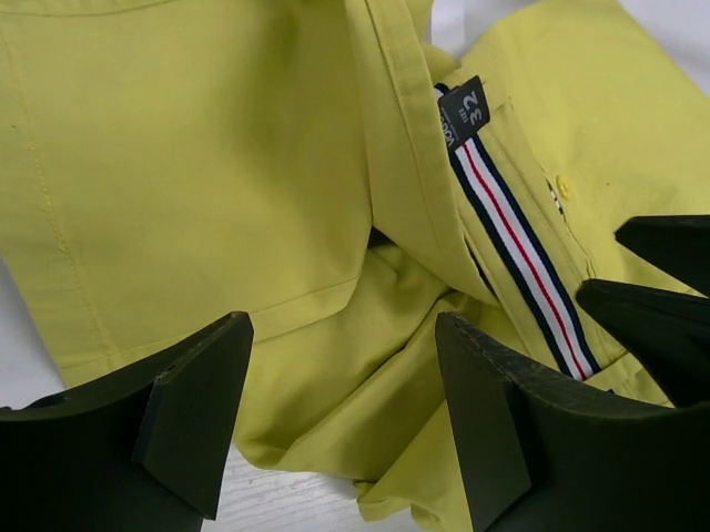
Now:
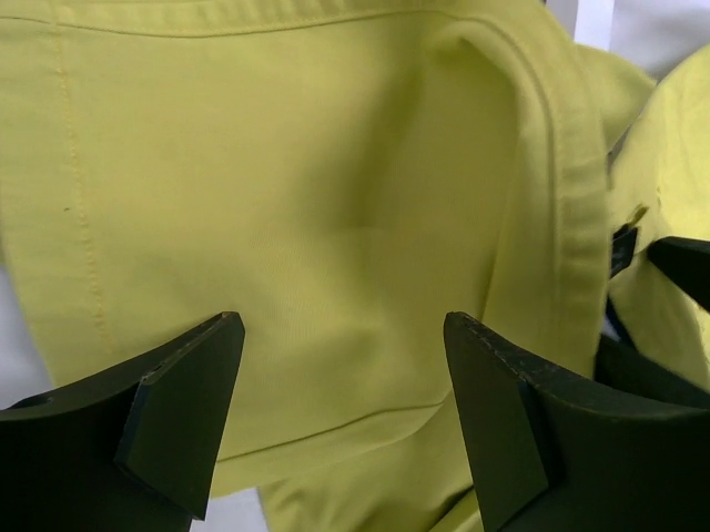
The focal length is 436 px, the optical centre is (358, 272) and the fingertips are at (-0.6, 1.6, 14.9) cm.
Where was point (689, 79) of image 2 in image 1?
[524, 25]
